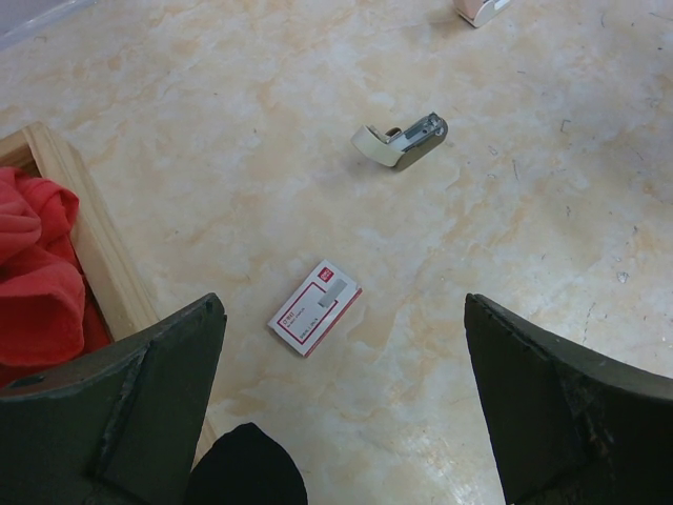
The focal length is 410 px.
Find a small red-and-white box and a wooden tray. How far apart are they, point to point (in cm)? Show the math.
Small red-and-white box: at (313, 305), depth ≈ 31.6 cm
Wooden tray: at (84, 210), depth ≈ 31.2 cm
Gap across the image ≈ 19.0 cm
Depth gap = 31.6 - 31.2 = 0.4 cm
Straight-line distance = sqrt(gap across the image^2 + depth gap^2) = sqrt(19.0^2 + 0.4^2) = 19.0 cm
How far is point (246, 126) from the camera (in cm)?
38.3
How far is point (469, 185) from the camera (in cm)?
35.2
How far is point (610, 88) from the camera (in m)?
0.373
